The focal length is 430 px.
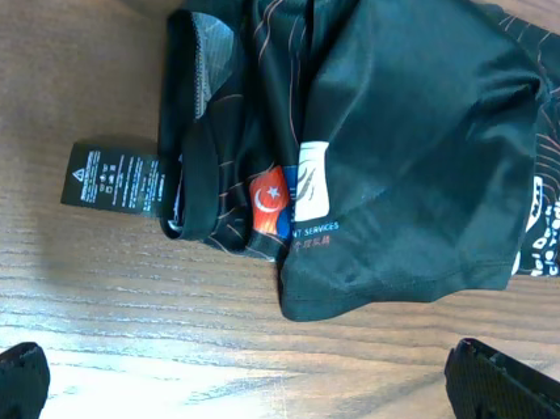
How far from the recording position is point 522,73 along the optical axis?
0.274 metres

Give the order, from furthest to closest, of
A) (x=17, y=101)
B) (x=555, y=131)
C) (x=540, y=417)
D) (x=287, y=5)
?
(x=555, y=131), (x=287, y=5), (x=17, y=101), (x=540, y=417)

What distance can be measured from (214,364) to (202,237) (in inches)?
2.70

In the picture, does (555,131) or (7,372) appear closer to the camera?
(7,372)

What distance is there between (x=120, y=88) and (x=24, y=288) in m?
0.105

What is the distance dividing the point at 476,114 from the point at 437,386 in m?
0.169

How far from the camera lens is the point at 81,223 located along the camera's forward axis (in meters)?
0.195

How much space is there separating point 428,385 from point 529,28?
0.253 meters

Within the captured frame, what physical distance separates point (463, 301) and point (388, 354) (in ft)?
0.210

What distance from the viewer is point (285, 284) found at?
8.56 inches

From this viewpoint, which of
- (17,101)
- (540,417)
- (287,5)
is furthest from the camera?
(287,5)

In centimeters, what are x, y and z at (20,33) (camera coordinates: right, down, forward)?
(-12.0, -8.2, 18.8)

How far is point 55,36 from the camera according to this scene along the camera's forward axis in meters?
0.194

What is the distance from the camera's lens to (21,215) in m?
0.185

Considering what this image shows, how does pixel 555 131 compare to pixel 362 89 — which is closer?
pixel 362 89

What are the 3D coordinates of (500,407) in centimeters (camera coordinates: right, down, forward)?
(4.0, 3.6, 8.0)

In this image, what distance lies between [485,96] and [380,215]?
0.366 ft

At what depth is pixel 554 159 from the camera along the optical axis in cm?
30.1

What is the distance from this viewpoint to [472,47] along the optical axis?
259mm

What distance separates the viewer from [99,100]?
0.657 ft

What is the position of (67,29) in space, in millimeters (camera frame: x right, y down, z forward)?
(-101, -86, 196)

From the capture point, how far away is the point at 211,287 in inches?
8.59

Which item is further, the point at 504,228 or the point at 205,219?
the point at 504,228
